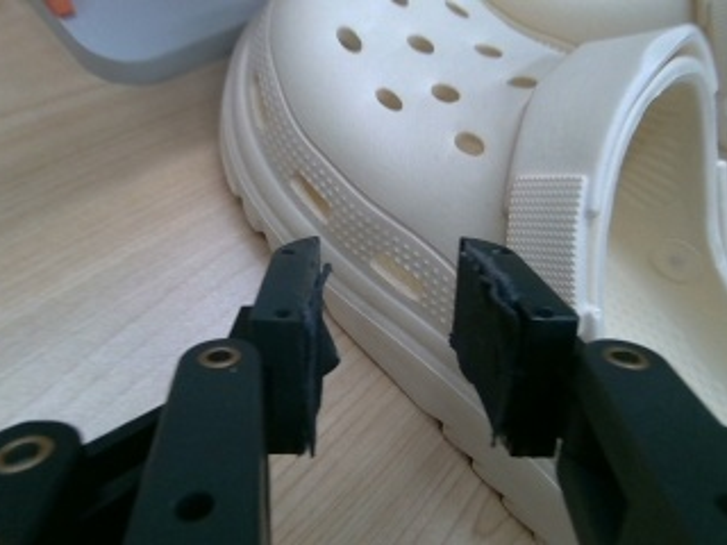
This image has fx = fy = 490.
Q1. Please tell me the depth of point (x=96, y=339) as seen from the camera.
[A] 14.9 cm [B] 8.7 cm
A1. [A]

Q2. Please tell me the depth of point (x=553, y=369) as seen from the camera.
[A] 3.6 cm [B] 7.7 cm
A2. [B]

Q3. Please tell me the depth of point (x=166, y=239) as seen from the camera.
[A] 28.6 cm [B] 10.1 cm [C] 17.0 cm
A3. [C]

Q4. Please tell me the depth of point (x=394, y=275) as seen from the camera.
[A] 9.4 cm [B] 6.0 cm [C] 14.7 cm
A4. [C]

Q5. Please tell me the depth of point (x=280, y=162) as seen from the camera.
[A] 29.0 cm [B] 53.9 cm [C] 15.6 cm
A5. [C]

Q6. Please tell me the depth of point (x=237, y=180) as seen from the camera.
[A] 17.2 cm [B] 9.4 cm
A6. [A]

